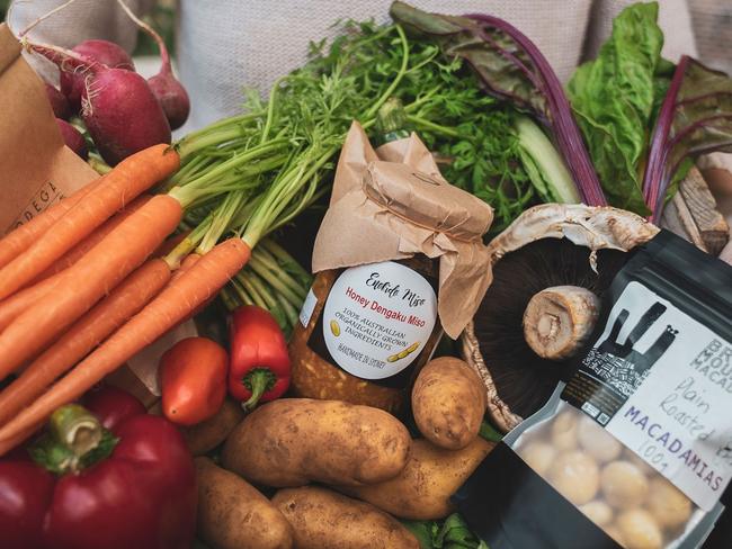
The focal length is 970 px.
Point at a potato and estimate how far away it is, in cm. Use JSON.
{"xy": [317, 443], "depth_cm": 43.9}
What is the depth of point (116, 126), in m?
0.489
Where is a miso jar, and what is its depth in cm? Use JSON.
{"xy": [386, 273], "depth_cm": 45.2}
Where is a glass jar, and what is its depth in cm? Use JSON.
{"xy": [367, 332], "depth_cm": 46.0}
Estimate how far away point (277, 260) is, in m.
0.539
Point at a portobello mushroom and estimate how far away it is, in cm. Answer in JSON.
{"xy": [545, 300], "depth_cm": 46.9}
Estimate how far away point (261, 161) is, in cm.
49.9
